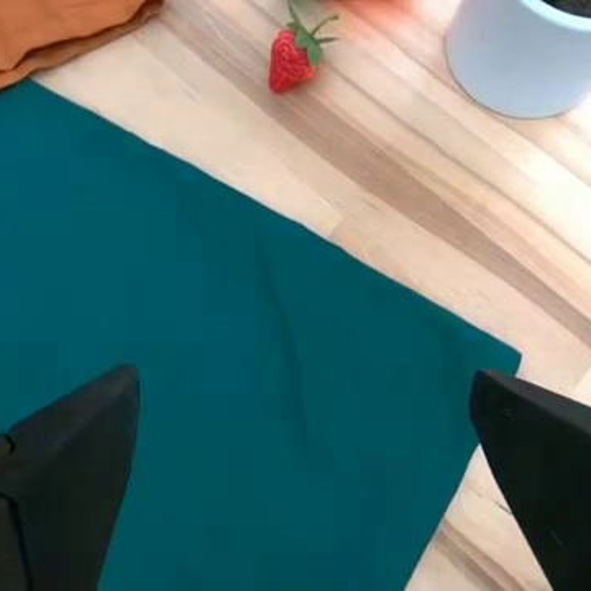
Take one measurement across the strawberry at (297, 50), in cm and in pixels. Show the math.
Real size ≈ 2.8 cm
Edges: (275, 41), (320, 60)
Size in pixels = √((320 − 275)² + (60 − 41)²) = 49 px
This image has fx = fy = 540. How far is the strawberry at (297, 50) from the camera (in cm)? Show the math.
Depth = focal length × real size ÷ size in pixels = 540 × 2.8 ÷ 49 = 30.9 cm
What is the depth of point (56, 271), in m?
0.302
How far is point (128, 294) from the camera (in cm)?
29.7
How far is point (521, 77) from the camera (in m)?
0.288
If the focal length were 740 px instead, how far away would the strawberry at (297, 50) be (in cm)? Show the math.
Depth = focal length × real size ÷ size in pixels = 740 × 2.8 ÷ 49 = 42.3 cm
